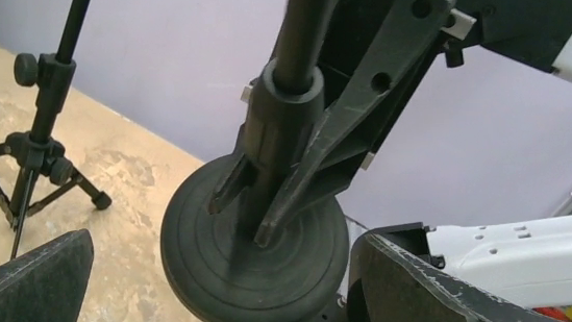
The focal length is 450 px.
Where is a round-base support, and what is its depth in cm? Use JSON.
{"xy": [254, 290], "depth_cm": 23.1}
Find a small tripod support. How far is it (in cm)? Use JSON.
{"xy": [46, 71], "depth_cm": 29.8}
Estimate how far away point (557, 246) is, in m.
0.308
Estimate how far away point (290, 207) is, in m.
0.179
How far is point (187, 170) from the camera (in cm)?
58.7
